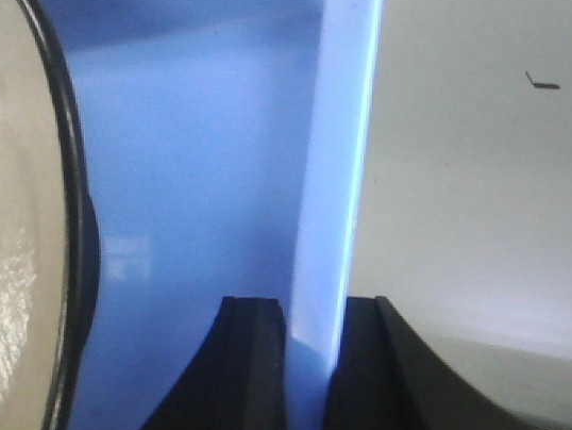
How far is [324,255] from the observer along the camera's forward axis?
11.0 cm

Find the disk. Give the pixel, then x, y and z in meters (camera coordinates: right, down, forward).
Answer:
[9, 278], at (-0.081, 0.018, 0.160)

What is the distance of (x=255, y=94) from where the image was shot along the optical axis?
188mm

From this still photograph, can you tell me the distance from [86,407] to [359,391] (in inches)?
5.59

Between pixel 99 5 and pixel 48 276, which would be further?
pixel 99 5

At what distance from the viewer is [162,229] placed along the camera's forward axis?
207 mm

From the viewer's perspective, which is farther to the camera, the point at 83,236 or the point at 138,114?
the point at 138,114

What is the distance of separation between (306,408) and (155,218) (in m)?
0.131

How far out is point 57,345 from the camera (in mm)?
124

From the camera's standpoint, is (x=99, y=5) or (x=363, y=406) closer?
(x=363, y=406)

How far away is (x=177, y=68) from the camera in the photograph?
0.672ft

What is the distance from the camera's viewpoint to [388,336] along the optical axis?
0.096 meters

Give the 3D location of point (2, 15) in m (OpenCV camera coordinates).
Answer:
(-0.070, -0.050, 0.134)

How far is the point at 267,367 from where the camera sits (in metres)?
0.088

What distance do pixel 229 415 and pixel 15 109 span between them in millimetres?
119

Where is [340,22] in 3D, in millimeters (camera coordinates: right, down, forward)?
(12, -43, 116)

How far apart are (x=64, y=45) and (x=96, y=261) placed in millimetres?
91

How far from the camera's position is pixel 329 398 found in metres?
0.090
